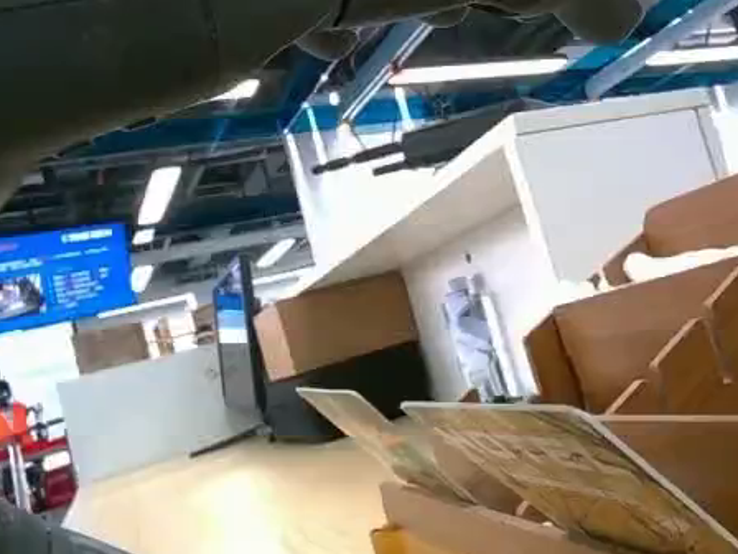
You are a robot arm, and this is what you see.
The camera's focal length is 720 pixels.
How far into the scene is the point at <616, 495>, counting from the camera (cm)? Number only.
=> 10.1
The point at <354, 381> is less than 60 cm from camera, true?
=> Nope.
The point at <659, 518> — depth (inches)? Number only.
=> 3.9
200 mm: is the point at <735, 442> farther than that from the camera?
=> Nope.
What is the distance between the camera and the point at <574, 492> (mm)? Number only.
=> 113
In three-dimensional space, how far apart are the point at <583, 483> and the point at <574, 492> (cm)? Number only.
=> 0.7
